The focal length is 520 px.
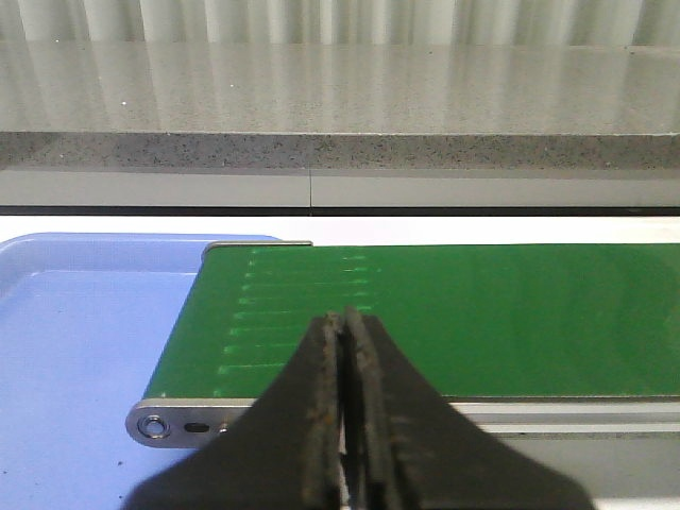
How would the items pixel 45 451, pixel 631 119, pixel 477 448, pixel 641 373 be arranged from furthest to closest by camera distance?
pixel 631 119
pixel 45 451
pixel 641 373
pixel 477 448

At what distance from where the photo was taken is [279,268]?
0.355 m

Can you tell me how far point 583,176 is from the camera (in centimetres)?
56.4

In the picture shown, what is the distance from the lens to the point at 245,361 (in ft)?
0.903

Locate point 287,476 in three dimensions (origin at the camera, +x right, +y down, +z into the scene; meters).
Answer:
(-0.006, 0.028, 0.061)

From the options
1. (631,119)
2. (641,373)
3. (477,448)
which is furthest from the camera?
(631,119)

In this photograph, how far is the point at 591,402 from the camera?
254 millimetres

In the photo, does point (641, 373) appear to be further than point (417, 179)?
No

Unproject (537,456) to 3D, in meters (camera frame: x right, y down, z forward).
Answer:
(0.101, 0.116, 0.270)

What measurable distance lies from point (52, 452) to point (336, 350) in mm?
280

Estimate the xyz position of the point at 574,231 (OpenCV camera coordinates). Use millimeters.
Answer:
(240, 0, 539)

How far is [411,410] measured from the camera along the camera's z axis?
7.8 centimetres

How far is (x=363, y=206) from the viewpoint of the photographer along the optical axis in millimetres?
586

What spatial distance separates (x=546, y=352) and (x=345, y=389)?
0.209 metres

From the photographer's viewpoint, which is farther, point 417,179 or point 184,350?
point 417,179

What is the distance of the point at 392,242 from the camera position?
0.524 meters

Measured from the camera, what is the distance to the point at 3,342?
0.385 m

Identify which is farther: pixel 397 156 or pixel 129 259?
pixel 397 156

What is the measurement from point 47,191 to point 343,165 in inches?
12.71

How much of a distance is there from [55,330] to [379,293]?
252 millimetres

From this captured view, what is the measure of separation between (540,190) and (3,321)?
520 mm

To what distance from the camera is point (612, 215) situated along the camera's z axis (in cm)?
58.5

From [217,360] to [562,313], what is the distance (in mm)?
201
